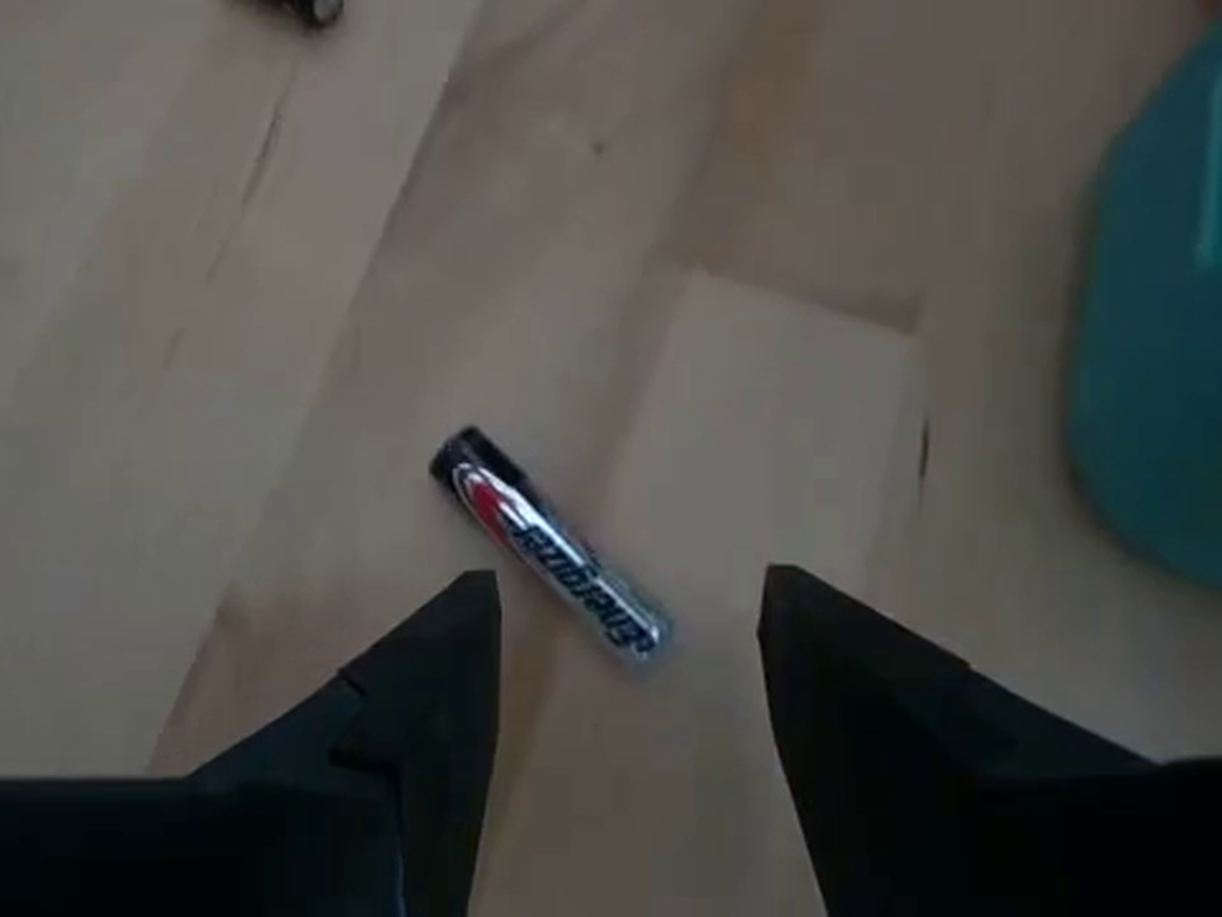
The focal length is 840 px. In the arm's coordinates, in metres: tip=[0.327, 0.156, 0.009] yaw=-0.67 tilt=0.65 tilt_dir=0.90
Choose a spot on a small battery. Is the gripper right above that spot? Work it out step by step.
Small battery: at (474, 472)
Where the gripper would land: (609, 617)
Offset right in the image ≈ -0.020 m
Offset up in the image ≈ 0.021 m
Image right, in the arm's axes = (cos(yaw), sin(yaw)) = (cos(-0.67), sin(-0.67)) = (0.784, -0.621)
Image up, in the arm's axes = (-sin(yaw), cos(yaw)) = (0.621, 0.784)
Move = offset right × image right + offset up × image up = -0.020 × (0.784, -0.621) + 0.021 × (0.621, 0.784) = (-0.003, 0.029) m
New position = tip + move = (0.327, 0.156) + (-0.003, 0.029) = (0.324, 0.185) m
Distance to move = √((-0.003)² + 0.029²) = 0.029 m
Lined up (within 0.02 m)? 0.029 ≥ 0.02, so no
